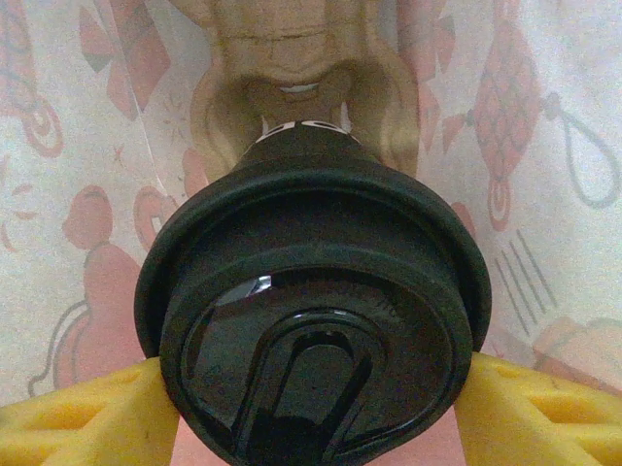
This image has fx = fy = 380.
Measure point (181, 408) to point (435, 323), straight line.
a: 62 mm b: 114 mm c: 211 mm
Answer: a
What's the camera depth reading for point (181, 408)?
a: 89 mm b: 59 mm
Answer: a
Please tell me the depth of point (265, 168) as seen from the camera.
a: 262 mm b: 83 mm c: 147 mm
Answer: b
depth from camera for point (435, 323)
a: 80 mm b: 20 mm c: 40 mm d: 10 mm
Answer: a
